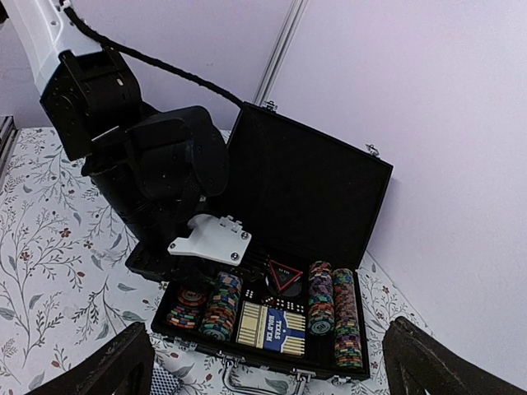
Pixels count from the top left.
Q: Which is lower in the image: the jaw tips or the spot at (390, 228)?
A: the jaw tips
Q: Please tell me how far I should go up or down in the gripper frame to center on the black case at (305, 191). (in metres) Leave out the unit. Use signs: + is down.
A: 0.108
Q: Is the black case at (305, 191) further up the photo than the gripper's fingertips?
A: yes
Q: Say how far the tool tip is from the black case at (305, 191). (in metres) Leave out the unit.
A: 0.391
